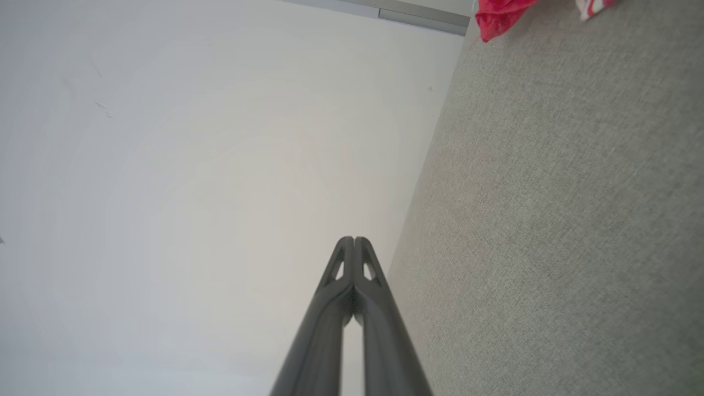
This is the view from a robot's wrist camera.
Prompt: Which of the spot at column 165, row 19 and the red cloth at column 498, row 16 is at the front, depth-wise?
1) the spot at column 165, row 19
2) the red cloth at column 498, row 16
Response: 2)

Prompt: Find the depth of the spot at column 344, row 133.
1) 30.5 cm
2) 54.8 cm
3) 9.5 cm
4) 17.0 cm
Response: 2)

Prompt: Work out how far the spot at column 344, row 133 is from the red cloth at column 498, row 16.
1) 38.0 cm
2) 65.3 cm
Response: 1)

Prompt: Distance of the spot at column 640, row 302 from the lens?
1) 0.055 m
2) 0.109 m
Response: 2)

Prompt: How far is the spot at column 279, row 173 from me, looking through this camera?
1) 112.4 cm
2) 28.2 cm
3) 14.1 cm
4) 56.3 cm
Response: 4)

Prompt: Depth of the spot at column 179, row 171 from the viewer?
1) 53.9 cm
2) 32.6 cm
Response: 1)

